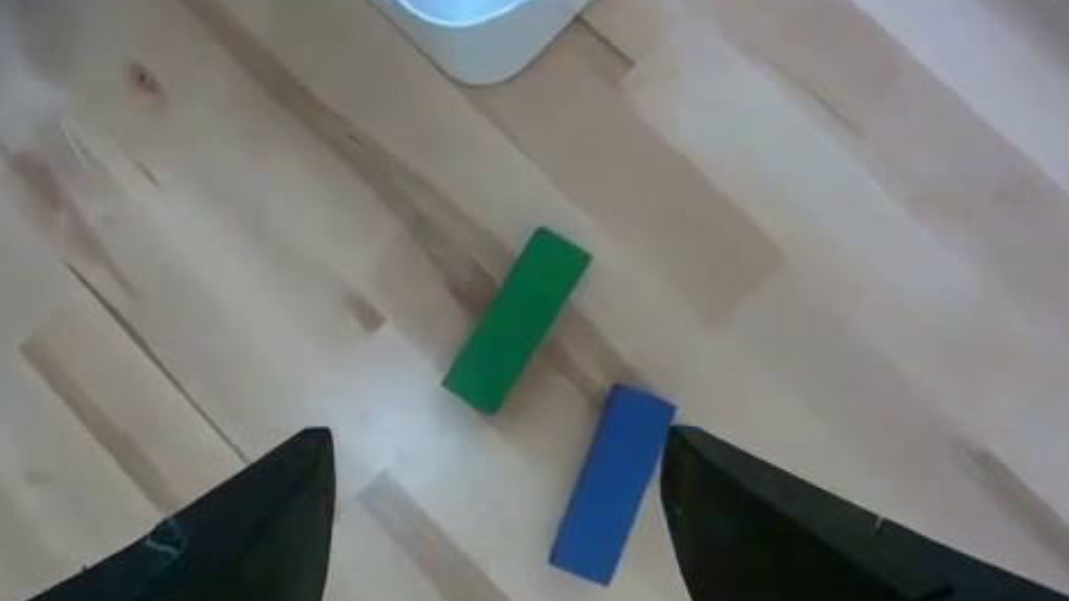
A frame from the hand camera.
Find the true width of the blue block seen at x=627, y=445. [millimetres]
25 mm.
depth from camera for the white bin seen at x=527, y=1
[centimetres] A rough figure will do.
23 cm.
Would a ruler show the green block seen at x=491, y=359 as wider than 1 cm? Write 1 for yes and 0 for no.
1
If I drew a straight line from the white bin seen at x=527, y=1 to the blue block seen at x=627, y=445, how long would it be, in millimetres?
161 mm.
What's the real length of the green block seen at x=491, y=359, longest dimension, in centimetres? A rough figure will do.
7 cm.
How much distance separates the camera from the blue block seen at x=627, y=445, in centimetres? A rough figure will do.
28 cm.
